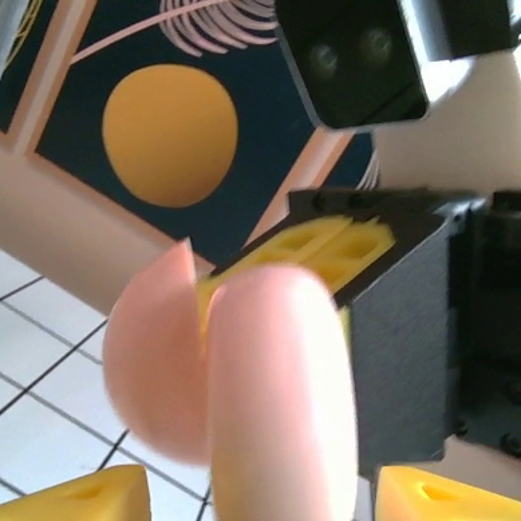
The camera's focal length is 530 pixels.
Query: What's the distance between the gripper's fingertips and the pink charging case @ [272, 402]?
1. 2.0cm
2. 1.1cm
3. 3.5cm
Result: 3. 3.5cm
